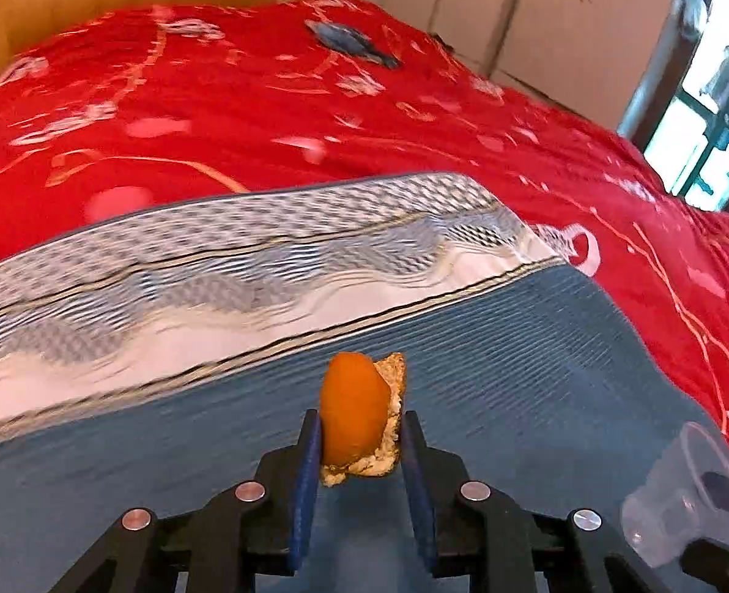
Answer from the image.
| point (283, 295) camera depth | 10.0 inches |
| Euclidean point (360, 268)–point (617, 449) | 9.4 inches |
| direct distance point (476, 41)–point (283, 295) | 75.5 inches |
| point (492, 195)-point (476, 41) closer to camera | Point (492, 195) |
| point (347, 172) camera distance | 15.5 inches |
